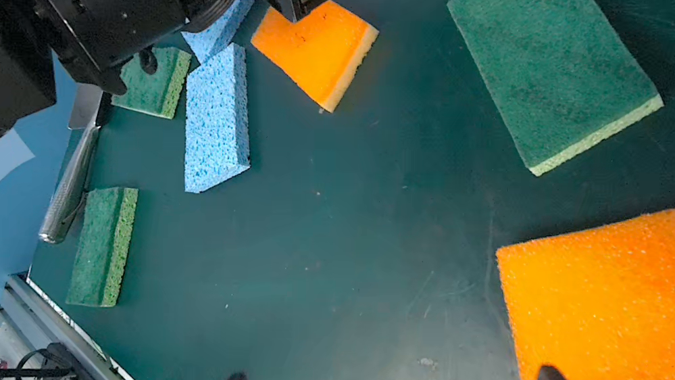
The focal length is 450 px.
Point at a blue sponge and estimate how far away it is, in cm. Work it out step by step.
Pixel: (214, 86)
Edge pixels: (217, 54), (217, 183)
Size in pixels = 183 − 54 = 129 px
Actual size ≈ 12.4 cm
Distance = focal length × actual size ÷ size in pixels = 450 × 12.4 ÷ 129 = 43.3 cm
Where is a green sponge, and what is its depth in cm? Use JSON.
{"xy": [570, 86], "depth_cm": 23.7}
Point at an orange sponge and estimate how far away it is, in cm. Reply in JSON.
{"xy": [665, 306], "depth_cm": 19.3}
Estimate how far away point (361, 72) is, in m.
0.353
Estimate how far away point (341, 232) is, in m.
0.328
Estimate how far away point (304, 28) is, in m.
0.372
